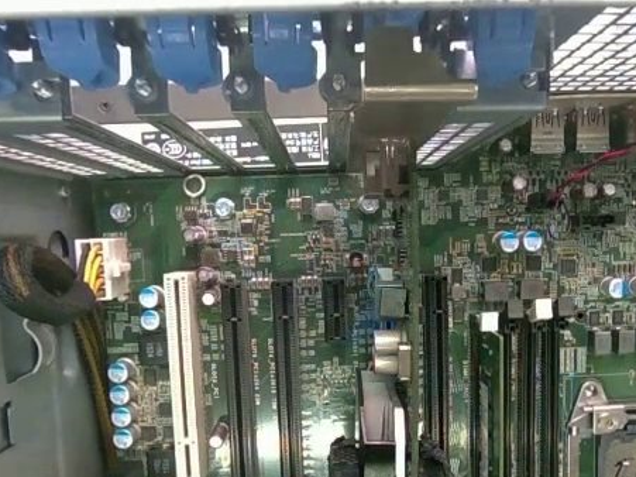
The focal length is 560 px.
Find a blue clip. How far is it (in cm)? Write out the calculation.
Pixel: (181, 47)
Edge pixels: (153, 58), (216, 46)
Size in pixels = sqrt((216 - 153)^2 + (58 - 46)^2) = 64 px
Actual size ≈ 1.2 cm
Depth = focal length * actual size / size in pixels = 560 * 1.2 / 64 = 10.5 cm
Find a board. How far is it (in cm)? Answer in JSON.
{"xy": [286, 227], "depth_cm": 22.6}
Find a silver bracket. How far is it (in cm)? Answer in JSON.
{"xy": [396, 83], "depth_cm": 11.4}
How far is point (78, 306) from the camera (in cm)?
17.8
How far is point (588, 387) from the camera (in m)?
0.237
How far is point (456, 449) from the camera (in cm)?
23.7
